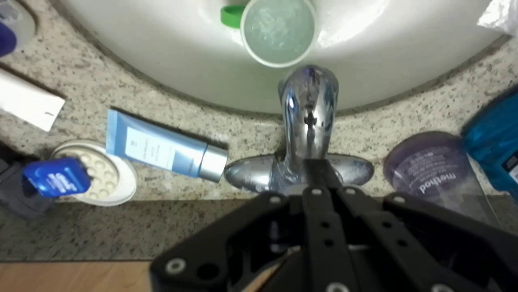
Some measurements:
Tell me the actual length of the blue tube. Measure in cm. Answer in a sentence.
The estimate for the length of the blue tube is 11.9 cm.

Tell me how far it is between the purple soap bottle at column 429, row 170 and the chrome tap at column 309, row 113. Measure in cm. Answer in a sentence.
The segment joining the purple soap bottle and the chrome tap has a length of 14.3 cm.

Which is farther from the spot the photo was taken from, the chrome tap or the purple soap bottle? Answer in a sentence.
Between the chrome tap and the purple soap bottle, the one lying at greater depth is the purple soap bottle.

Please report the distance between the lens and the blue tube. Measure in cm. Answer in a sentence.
Seen from the camera, the blue tube lies at a depth of 28.6 cm.

